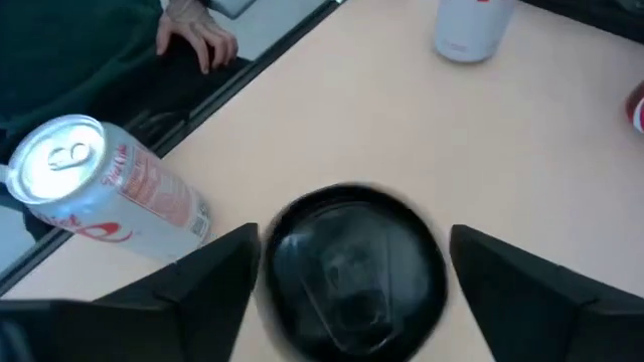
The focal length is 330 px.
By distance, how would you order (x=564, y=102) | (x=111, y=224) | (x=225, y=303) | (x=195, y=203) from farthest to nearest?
(x=564, y=102) > (x=195, y=203) > (x=111, y=224) > (x=225, y=303)

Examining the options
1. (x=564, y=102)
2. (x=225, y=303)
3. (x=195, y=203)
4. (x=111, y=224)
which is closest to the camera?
(x=225, y=303)

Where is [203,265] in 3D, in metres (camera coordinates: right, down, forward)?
(-0.028, 0.019, 0.073)

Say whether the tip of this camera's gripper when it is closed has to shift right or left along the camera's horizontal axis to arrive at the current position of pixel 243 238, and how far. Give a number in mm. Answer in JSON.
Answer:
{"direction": "left", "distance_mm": 34}

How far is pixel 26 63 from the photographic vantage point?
1.440 feet

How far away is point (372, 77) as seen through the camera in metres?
0.337

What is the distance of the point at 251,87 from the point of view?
351mm

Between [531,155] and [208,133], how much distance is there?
29.9cm

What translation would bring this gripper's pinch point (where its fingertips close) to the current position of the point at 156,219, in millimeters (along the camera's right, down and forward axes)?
(-121, 6, 101)

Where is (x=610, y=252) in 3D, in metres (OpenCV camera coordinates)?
(0.204, 0.051, 0.233)

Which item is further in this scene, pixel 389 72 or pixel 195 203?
pixel 389 72

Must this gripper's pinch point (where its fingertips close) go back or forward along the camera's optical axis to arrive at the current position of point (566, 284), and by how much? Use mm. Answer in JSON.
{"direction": "back", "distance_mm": 43}

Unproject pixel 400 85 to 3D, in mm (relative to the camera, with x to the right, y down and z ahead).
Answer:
(74, -97, 327)

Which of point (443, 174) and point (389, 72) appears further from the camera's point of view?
point (389, 72)

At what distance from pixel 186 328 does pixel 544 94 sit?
0.350 m

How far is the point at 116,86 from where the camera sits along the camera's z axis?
1.754 ft

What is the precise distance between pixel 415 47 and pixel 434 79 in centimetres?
5.0

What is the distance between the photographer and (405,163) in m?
0.287

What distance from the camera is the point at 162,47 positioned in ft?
1.910

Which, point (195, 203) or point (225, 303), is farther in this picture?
point (195, 203)

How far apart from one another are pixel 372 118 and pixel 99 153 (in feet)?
0.731

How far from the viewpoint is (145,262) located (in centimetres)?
26.8

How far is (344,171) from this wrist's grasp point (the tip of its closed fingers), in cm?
18.3

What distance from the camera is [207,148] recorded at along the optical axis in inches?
12.59

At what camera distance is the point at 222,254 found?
0.079m

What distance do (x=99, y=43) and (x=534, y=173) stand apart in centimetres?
61.0

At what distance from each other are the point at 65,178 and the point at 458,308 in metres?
0.252
